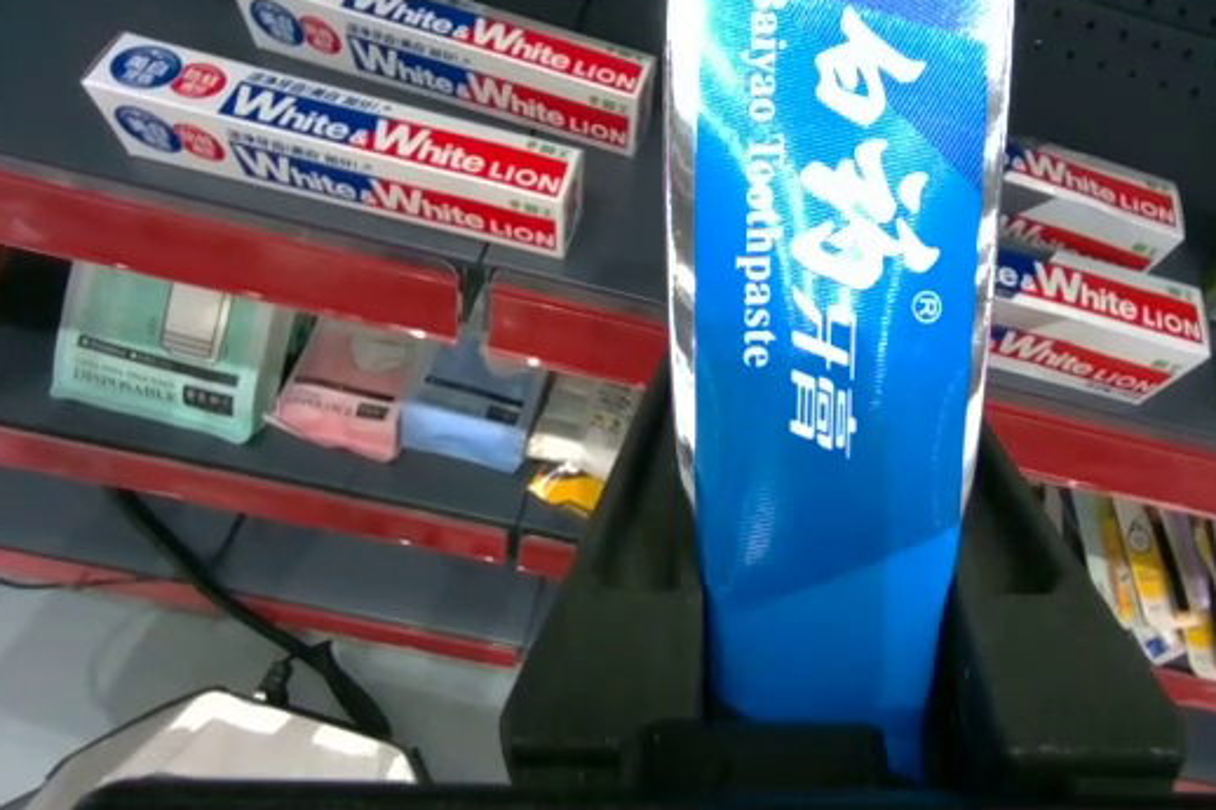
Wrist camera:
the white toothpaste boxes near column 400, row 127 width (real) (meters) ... 0.054
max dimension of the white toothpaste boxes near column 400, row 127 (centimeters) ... 21.9
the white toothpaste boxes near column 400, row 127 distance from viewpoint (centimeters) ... 36.0
